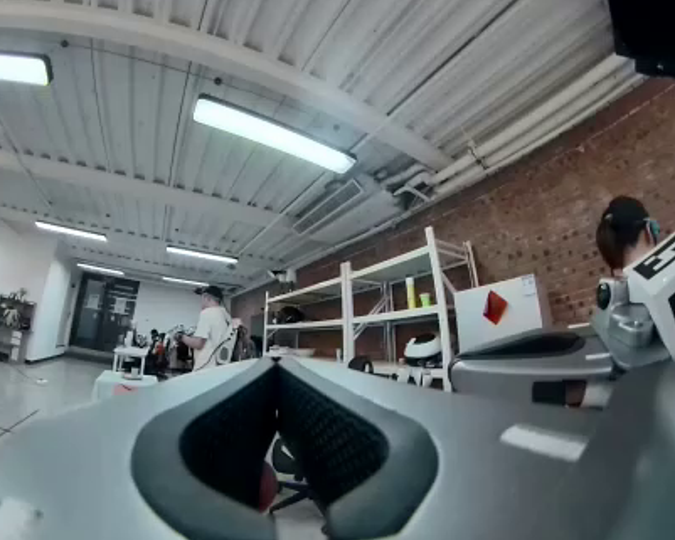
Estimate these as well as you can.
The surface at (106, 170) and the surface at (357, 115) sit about 2.84 m from each other.
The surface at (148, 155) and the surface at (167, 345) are 4.99 m apart.
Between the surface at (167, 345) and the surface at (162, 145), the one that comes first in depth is the surface at (162, 145).
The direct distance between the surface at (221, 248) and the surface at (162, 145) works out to 2.96 m.
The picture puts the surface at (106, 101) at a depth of 1.23 m.
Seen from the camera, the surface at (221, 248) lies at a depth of 4.65 m.
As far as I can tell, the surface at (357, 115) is 1.65 m from the camera.
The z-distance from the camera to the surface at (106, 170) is 2.01 m.
